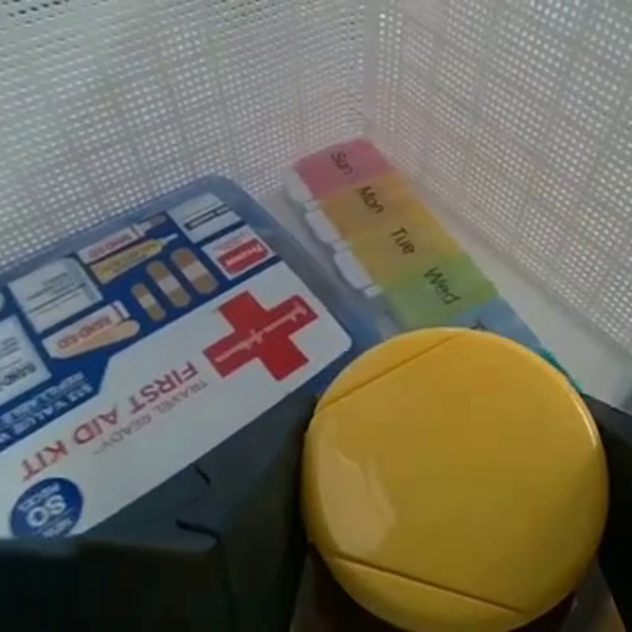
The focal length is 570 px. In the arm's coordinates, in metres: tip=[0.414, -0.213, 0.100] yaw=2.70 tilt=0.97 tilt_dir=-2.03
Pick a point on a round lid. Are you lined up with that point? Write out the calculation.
Round lid: pixel (453, 481)
Spot straight below the gripper: (452, 417)
Error right in the image ≈ -0.003 m
Error up in the image ≈ -0.020 m
Image right, in the arm's axes = (cos(yaw), sin(yaw)) = (cos(2.70), sin(2.70)) = (-0.904, 0.427)
Image up, in the arm's axes = (-sin(yaw), cos(yaw)) = (-0.427, -0.904)
Move = error right × image right + error up × image up = -0.003 × (-0.904, 0.427) + (-0.020) × (-0.427, -0.904) = (0.011, 0.017) m
Goal = tip + move = (0.414, -0.213) + (0.011, 0.017) = (0.425, -0.196) m
Length of the move = √(0.011² + 0.017²) = 0.02025 m
Lined up (within 0.02 m)? 0.02025 ≥ 0.02, so no
